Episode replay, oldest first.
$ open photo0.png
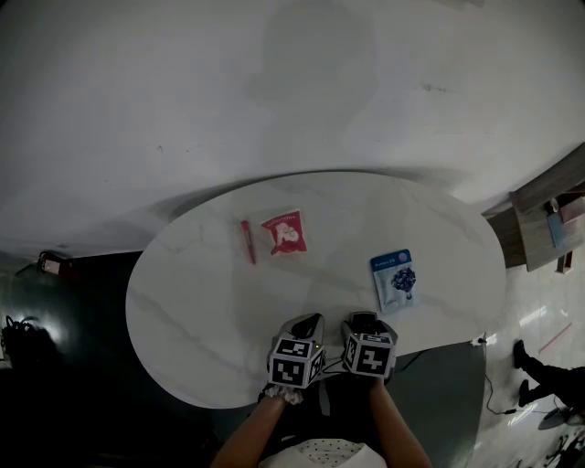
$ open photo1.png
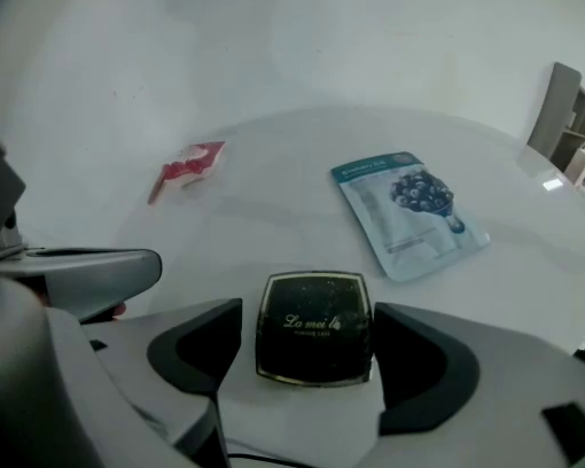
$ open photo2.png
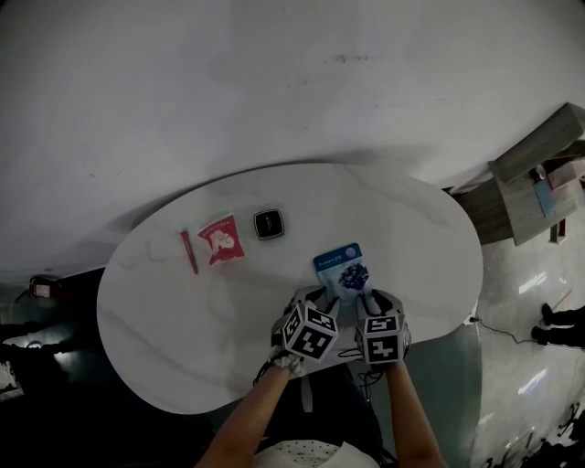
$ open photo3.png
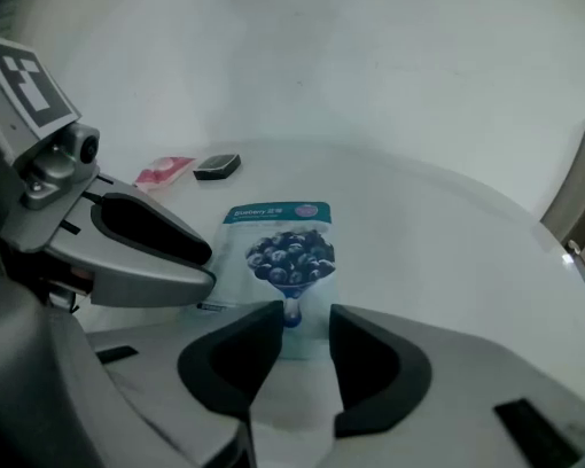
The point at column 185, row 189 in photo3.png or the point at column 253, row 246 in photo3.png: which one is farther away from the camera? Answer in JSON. {"answer": "point at column 185, row 189 in photo3.png"}
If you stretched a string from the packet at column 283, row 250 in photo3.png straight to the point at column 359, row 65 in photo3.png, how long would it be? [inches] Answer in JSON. {"answer_in": 14.4}
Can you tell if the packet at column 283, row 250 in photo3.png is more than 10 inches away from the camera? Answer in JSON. {"answer": false}
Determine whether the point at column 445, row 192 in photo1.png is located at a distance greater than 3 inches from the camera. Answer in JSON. {"answer": true}
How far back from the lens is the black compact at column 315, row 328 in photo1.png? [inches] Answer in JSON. {"answer_in": 3.9}
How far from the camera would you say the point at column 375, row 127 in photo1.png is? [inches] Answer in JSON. {"answer_in": 9.2}
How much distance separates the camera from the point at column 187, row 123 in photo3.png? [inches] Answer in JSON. {"answer_in": 14.9}
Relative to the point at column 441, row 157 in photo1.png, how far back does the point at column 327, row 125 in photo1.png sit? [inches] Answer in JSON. {"answer_in": 4.0}
